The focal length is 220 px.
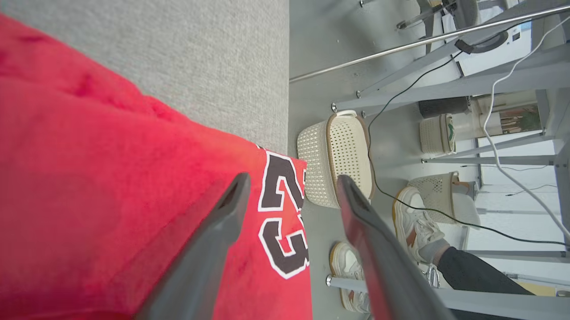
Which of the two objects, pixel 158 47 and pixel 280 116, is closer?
pixel 158 47

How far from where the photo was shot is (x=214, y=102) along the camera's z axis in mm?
153

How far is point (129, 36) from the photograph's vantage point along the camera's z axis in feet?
0.37

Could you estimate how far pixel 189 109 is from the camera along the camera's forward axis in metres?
0.14

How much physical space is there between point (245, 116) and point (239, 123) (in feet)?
0.03

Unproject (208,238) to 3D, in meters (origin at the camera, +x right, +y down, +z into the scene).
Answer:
(-0.024, 0.026, 0.071)

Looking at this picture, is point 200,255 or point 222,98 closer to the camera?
point 200,255

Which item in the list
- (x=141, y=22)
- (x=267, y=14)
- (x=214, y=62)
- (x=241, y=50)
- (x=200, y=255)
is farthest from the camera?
(x=267, y=14)

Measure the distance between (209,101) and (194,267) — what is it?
0.380ft

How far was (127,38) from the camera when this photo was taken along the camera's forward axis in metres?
0.11

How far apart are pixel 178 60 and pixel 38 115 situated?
0.08m

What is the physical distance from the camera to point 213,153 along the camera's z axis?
0.413 feet

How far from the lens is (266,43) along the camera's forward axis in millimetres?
206

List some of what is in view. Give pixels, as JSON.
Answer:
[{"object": "cream perforated basket", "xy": [338, 156]}, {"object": "garment", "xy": [111, 178]}]

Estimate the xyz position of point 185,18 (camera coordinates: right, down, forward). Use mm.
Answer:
(-63, -91, 138)

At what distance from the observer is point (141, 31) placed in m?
0.12

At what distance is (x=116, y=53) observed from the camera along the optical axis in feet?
0.35

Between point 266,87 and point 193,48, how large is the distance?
0.08 m
